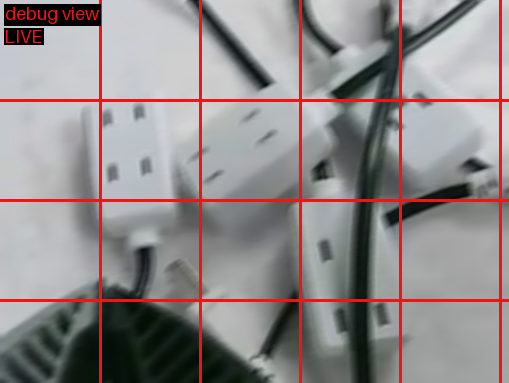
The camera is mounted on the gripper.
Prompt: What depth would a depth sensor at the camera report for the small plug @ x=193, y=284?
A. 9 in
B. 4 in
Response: A.

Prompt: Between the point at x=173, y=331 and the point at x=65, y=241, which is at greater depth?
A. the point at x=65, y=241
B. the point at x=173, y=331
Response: A.

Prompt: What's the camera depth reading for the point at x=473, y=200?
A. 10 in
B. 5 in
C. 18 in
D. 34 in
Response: A.

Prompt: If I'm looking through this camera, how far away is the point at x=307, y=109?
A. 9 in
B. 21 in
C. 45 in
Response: A.

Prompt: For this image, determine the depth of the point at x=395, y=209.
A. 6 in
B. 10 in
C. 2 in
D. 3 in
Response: B.

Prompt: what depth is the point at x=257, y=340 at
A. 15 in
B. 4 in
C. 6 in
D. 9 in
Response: D.

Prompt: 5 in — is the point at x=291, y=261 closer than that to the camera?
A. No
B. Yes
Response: A.

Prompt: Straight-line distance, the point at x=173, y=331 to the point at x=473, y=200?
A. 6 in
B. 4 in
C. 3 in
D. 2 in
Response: A.

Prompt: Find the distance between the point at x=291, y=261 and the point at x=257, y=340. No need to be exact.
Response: 1 in

